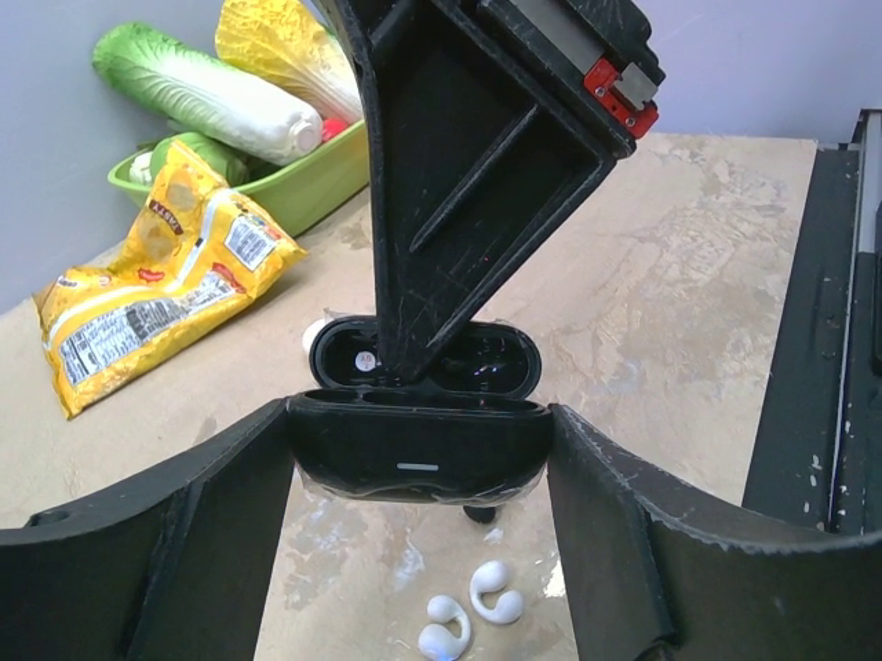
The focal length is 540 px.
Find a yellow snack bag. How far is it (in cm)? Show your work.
Location: (203, 251)
Endpoints: (54, 377), (242, 196)
Apparent size = sqrt((242 - 54)^2 + (377 - 196)^2) = 261 px
Actual size: about 21.6 cm
Depth = focal length * actual size / apparent size = 540 * 21.6 / 261 = 44.7 cm
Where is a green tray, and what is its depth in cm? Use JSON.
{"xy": [310, 186], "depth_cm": 54.8}
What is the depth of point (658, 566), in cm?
7.2
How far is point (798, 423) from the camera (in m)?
0.302
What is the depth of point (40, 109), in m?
0.563
